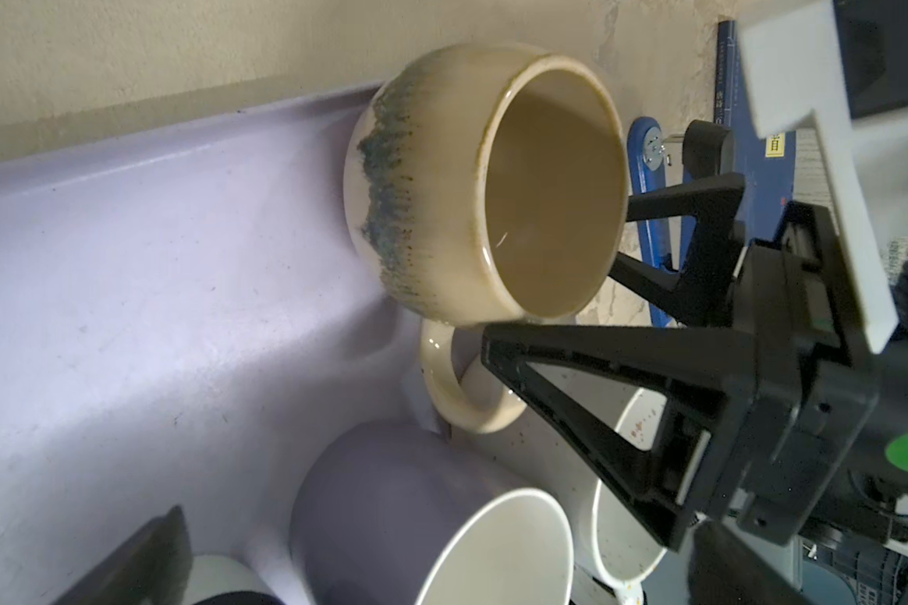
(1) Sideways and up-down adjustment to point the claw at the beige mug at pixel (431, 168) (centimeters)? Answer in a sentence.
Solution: Aiming the tool tip at the beige mug at pixel (431, 168) without moving forward requires 0.3 centimeters left and 3.9 centimeters up.
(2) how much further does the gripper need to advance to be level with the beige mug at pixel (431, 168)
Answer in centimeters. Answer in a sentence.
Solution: Along the gripper's pointing direction, the beige mug at pixel (431, 168) lies ahead of the fingertips by 8.8 centimeters.
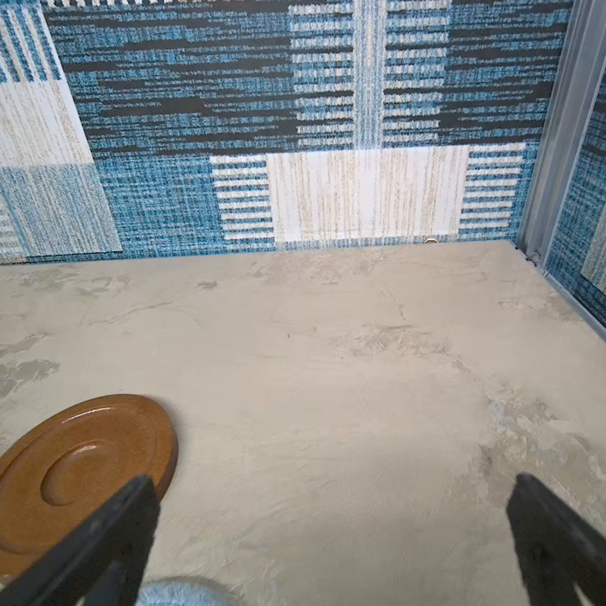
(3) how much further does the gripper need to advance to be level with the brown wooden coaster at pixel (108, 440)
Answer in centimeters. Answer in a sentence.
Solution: Along the gripper's pointing direction, the brown wooden coaster lies ahead of the fingertips by 11.2 centimeters.
